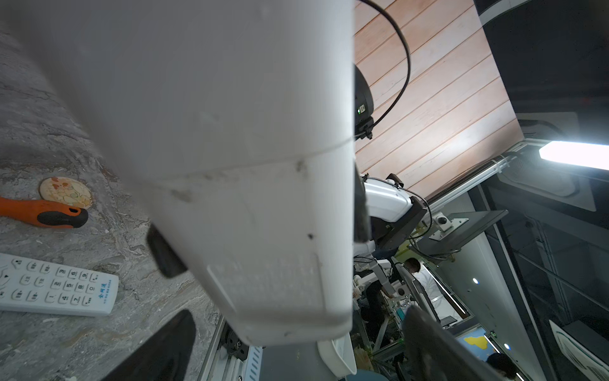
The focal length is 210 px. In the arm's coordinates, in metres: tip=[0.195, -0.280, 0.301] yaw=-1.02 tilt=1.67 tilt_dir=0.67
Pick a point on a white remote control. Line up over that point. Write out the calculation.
White remote control: at (45, 287)
Going straight down, the gripper lands at: (281, 330)
Offset right in the picture ≈ -0.103 m
Offset up in the picture ≈ 0.122 m
Picture right, in the arm's axes = (cos(yaw), sin(yaw)) = (cos(-1.02), sin(-1.02)) = (0.523, -0.852)
Picture up, in the arm's axes = (-sin(yaw), cos(yaw)) = (0.852, 0.523)
Move = offset right * picture right + offset up * picture up = -0.103 * (0.523, -0.852) + 0.122 * (0.852, 0.523) = (0.050, 0.152) m
New position = tip + move = (0.195, -0.280) + (0.050, 0.152) = (0.245, -0.128) m
Length of the move = sqrt(0.050^2 + 0.152^2) = 0.160 m
Lined up already (within 0.02 m)? 0.160 >= 0.02, so no
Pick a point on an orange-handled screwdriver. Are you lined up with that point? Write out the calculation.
Orange-handled screwdriver: at (54, 213)
Going straight down, the gripper lands at: (281, 330)
Offset right in the picture ≈ -0.169 m
Offset up in the picture ≈ 0.181 m
Picture right, in the arm's axes = (cos(yaw), sin(yaw)) = (cos(-1.02), sin(-1.02)) = (0.523, -0.852)
Picture up, in the arm's axes = (-sin(yaw), cos(yaw)) = (0.852, 0.523)
Move = offset right * picture right + offset up * picture up = -0.169 * (0.523, -0.852) + 0.181 * (0.852, 0.523) = (0.066, 0.239) m
New position = tip + move = (0.195, -0.280) + (0.066, 0.239) = (0.261, -0.041) m
Length of the move = sqrt(0.066^2 + 0.239^2) = 0.248 m
Lined up (within 0.02 m)? 0.248 >= 0.02, so no
